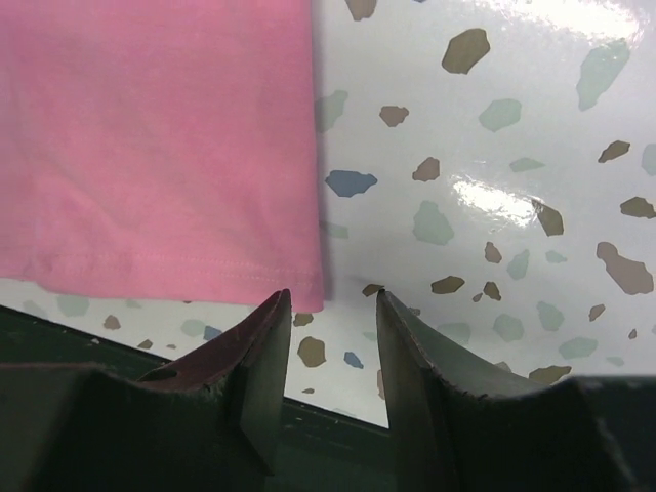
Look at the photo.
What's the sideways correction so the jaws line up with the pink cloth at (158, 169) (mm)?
Lining my fingers up with the pink cloth at (158, 169) takes a sideways move of 70 millimetres left.

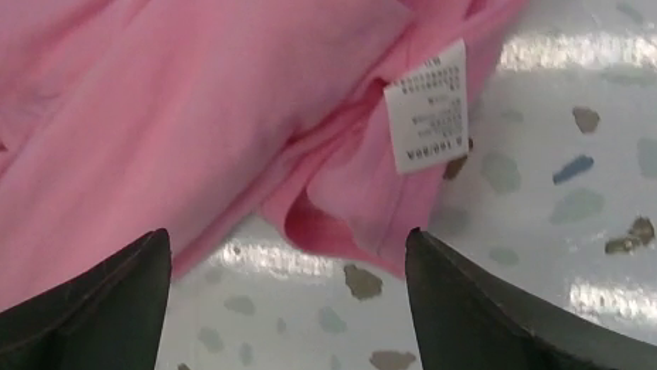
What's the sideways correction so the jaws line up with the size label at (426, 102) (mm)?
Lining my fingers up with the size label at (426, 102) takes a sideways move of 48 millimetres right.

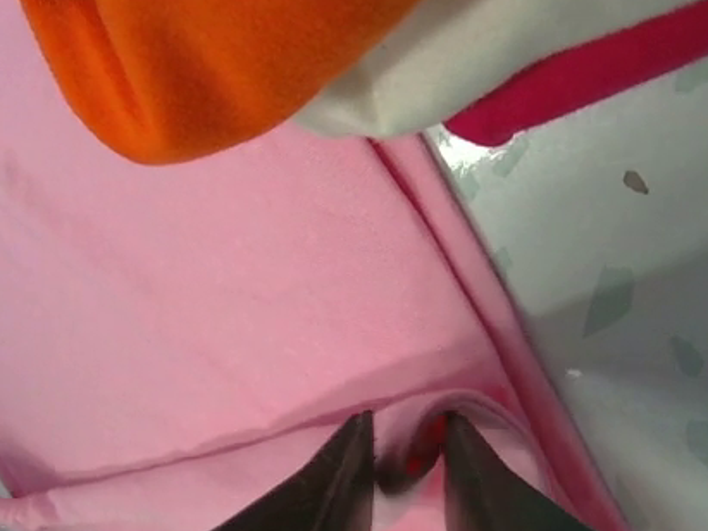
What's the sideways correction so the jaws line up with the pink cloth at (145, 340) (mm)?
Lining my fingers up with the pink cloth at (145, 340) takes a sideways move of 108 millimetres left.

